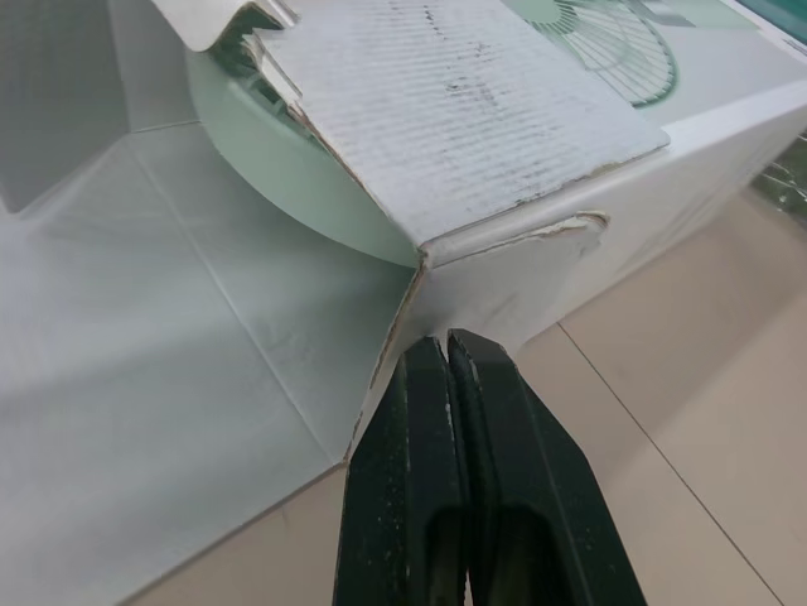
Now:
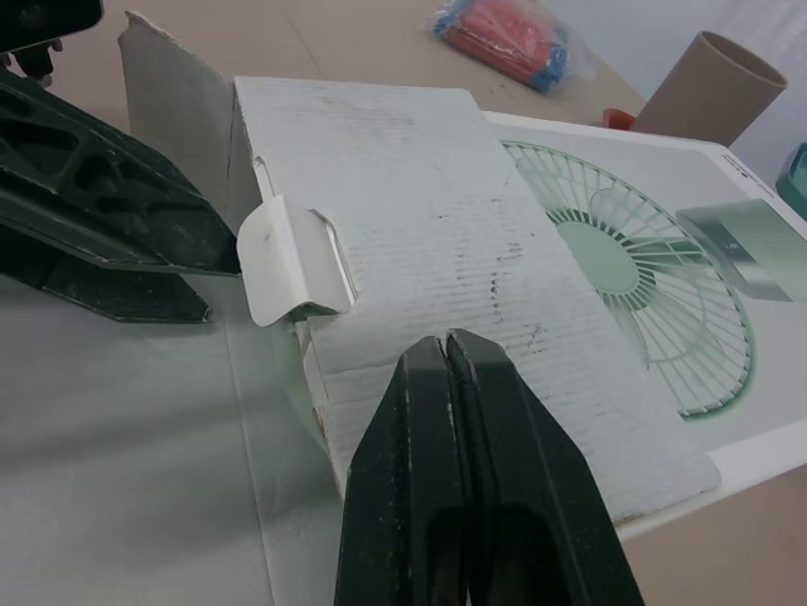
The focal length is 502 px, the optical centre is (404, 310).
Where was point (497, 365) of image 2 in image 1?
on the gripper
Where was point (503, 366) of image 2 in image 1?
on the gripper
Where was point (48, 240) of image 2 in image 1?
out of view
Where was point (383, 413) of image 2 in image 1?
on the gripper
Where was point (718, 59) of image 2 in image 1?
out of view
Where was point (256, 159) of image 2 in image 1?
out of view
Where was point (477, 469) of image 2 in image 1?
on the gripper
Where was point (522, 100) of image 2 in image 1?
out of view
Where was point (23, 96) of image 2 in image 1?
out of view
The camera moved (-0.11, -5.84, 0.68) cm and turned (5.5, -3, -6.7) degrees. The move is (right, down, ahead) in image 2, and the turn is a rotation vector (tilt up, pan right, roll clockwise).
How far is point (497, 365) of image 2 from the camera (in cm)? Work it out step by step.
In image 1: it moves with the camera, so can't triangulate
Depth: about 7.9 cm
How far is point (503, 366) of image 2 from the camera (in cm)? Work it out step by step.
In image 1: it moves with the camera, so can't triangulate
Depth: about 7.9 cm
